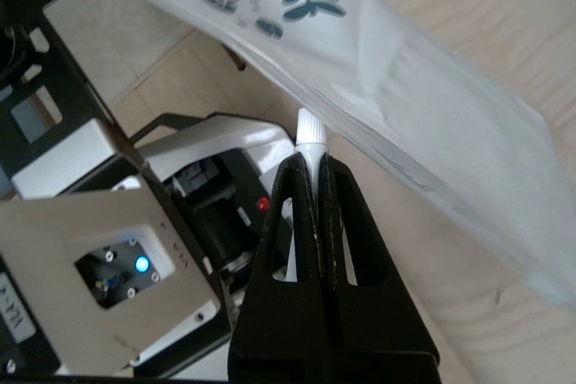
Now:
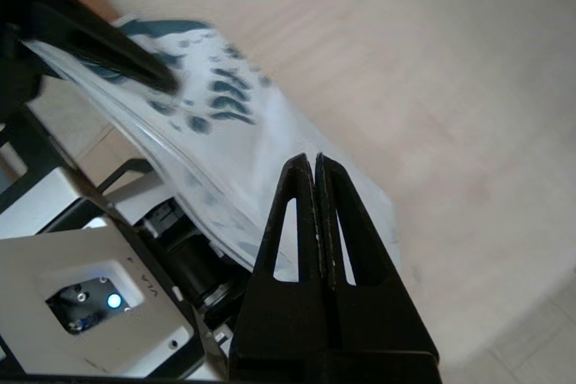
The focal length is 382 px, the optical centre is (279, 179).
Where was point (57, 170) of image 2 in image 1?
[93, 121]
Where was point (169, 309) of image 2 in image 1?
[199, 282]
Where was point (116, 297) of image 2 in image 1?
[144, 260]
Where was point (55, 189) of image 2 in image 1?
[91, 141]
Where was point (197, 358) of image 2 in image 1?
[222, 334]
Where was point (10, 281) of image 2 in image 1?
[42, 246]
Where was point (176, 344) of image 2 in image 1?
[202, 318]
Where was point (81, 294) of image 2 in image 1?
[108, 252]
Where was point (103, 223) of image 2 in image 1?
[137, 183]
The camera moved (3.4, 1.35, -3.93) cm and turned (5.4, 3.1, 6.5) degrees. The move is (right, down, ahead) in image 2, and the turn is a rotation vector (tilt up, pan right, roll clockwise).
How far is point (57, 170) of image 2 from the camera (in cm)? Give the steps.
Same point in image 1: (93, 121)
Lens distortion: small
Corrected for the turn = (93, 121) rotated by (-5.4, -3.1, -6.5) degrees = (65, 179)
Parallax in y = 179 - 170 = 9 px, too small to triangulate
Estimated depth ≈ 51.6 cm
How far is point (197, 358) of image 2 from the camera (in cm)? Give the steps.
Same point in image 1: (222, 334)
Lens distortion: small
Corrected for the turn = (222, 334) rotated by (-5.4, -3.1, -6.5) degrees = (219, 386)
Parallax in y = 386 - 358 = 28 px
Pixels from centre = 386 - 179 = 207 px
Depth = (focal length · move down - pixels from centre · move ahead) / parallax = (382 · 1.35 - 207 · (-3.93)) / 28 = (515.7 - (-813.51)) / 28 = 1329.21 / 28 = 47.5 cm
